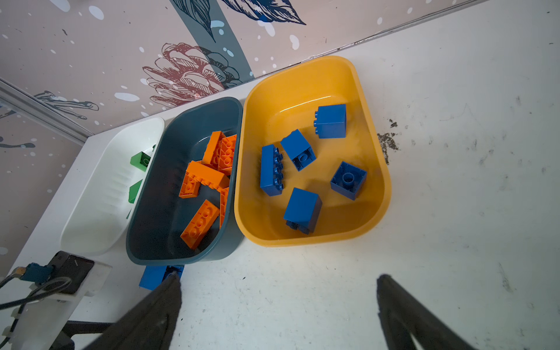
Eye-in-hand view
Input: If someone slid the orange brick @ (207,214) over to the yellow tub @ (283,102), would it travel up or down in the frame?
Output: up
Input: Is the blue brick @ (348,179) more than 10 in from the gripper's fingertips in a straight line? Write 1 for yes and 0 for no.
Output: 0
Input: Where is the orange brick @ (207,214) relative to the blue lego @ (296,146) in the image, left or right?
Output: left
